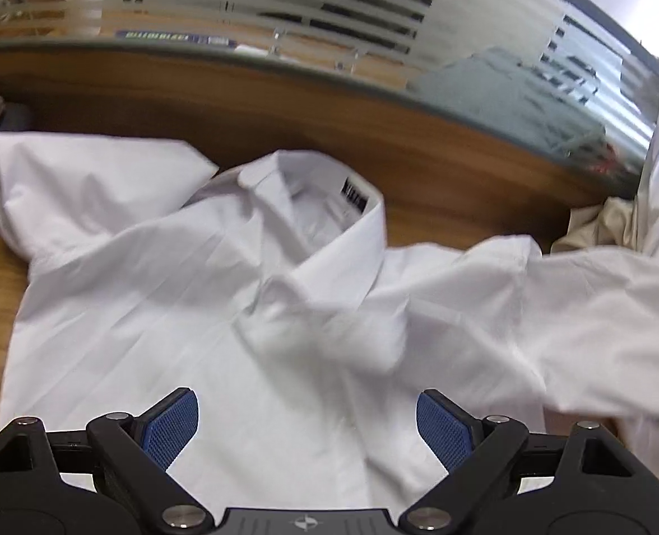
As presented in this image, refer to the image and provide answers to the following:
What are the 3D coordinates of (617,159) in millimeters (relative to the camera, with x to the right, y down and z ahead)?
(448, -176, 530)

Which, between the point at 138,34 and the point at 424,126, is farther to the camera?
the point at 424,126

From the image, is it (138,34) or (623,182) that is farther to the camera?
(623,182)

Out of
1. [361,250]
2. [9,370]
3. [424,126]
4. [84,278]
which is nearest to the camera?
[9,370]

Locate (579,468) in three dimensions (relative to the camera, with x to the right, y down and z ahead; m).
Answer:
(0.053, 0.040, 0.069)

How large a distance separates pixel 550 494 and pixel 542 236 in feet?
2.132

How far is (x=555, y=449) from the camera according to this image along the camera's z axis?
82 mm

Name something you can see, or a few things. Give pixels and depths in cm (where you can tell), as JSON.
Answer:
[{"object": "lifted sleeve", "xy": [627, 323]}, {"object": "whole white shirt", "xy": [185, 323], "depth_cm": 32.2}, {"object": "collar", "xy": [319, 200], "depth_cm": 45.4}]

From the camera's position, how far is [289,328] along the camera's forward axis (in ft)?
1.114

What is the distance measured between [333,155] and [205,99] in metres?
0.162

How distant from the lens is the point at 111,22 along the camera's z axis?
0.328m

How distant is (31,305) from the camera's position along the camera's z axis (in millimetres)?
266

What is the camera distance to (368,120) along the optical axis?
45.7 centimetres

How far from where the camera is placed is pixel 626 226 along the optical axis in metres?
0.501

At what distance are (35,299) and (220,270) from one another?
0.512 feet

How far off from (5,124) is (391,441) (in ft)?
1.639

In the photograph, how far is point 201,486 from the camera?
0.829 ft

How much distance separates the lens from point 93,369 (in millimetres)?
274
